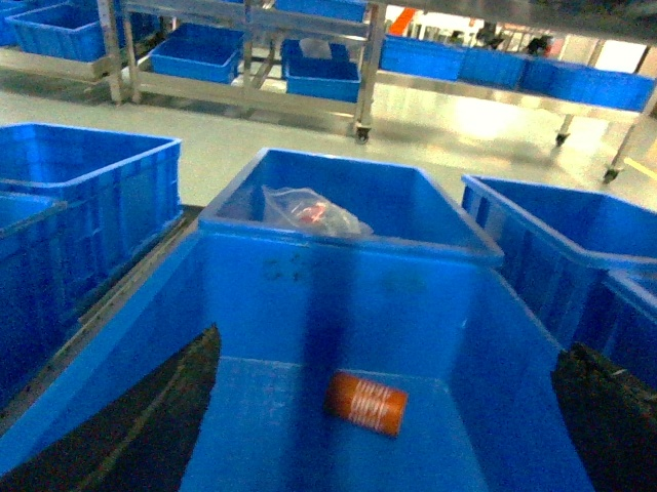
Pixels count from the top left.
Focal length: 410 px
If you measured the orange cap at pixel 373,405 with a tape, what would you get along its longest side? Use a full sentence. In real life, the orange cap at pixel 373,405 is about 7.8 centimeters long.
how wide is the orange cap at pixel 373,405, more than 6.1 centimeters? no
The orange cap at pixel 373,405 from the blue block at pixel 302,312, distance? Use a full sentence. The segment joining the orange cap at pixel 373,405 and the blue block at pixel 302,312 has a length of 12.4 centimeters.
